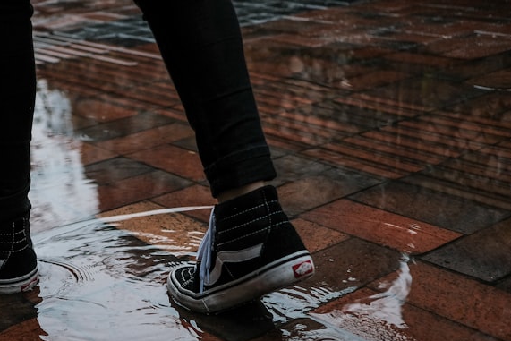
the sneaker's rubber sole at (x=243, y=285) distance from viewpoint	1.7 m
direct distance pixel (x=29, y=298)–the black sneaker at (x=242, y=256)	0.3 m
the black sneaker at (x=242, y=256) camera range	1.7 m
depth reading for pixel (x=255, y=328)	1.8 m
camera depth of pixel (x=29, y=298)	1.9 m
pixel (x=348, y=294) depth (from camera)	1.8 m
